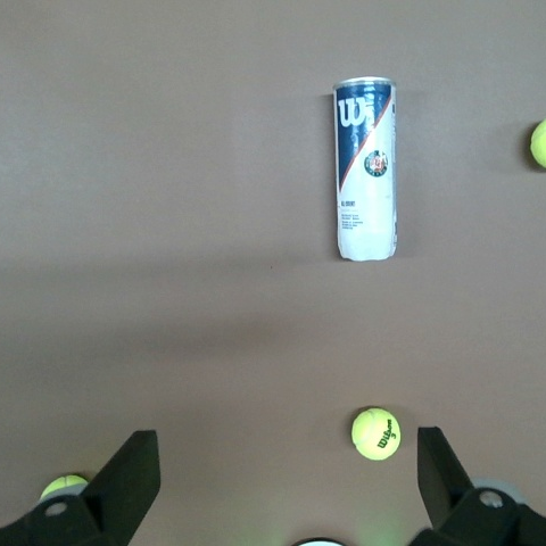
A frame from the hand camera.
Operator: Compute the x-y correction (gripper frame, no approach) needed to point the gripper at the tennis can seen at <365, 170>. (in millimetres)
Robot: right: 70 millimetres; up: 140 millimetres
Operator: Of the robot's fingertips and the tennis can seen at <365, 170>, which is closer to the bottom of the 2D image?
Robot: the robot's fingertips
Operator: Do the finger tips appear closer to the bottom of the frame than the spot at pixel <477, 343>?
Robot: yes
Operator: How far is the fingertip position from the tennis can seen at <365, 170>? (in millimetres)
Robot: ~396 millimetres
